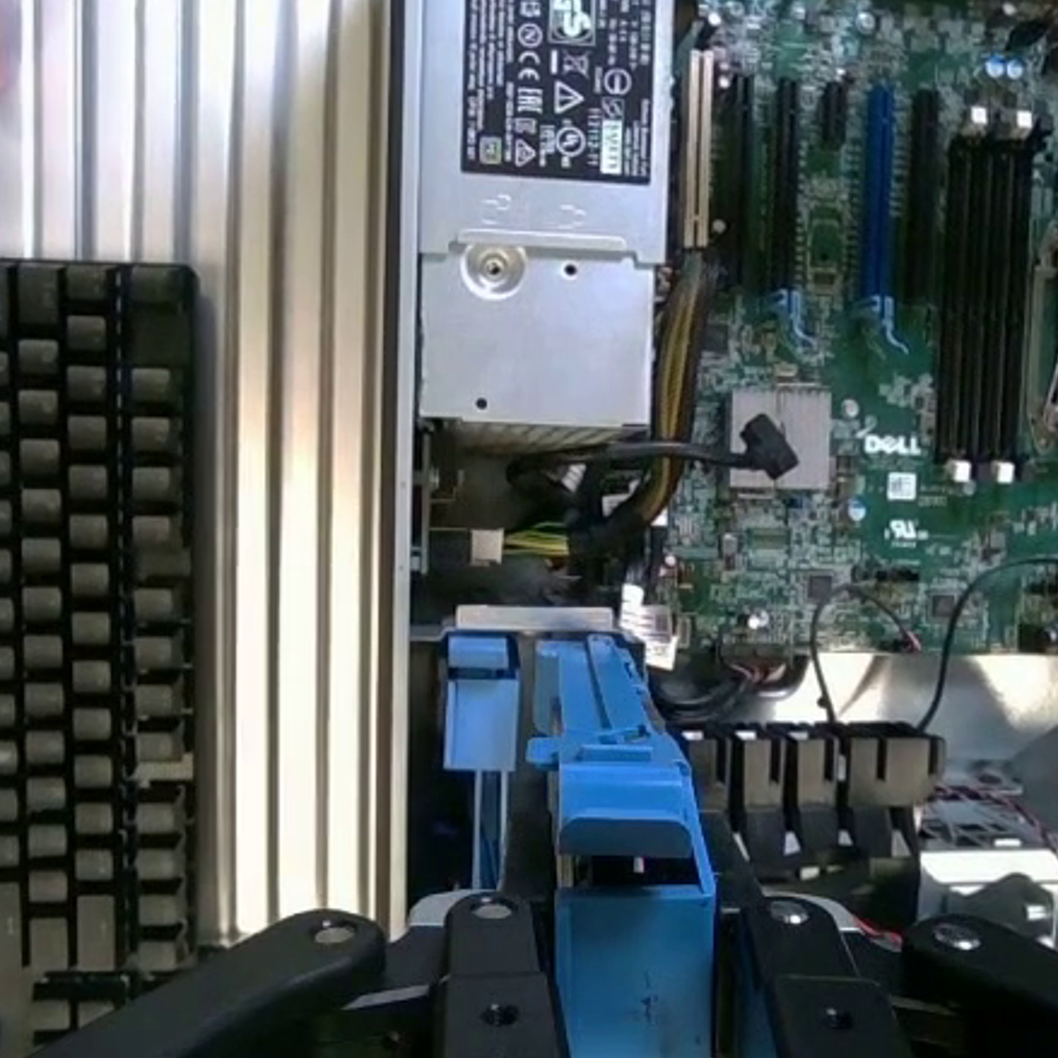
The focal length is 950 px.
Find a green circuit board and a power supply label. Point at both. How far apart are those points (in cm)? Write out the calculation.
Green circuit board: at (755, 555), depth ≈ 42.1 cm
Power supply label: at (557, 59), depth ≈ 24.9 cm
Gap in the image plane ≈ 15.6 cm
Depth gap = 42.1 − 24.9 = 17.2 cm
Total distance = √(gap in the image plane² + depth gap²) = √(15.6² + 17.2²) = 23.2 cm
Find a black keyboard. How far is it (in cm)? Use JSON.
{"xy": [27, 396], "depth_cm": 36.7}
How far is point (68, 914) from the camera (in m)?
0.389
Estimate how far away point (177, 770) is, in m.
0.393
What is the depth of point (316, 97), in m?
0.407
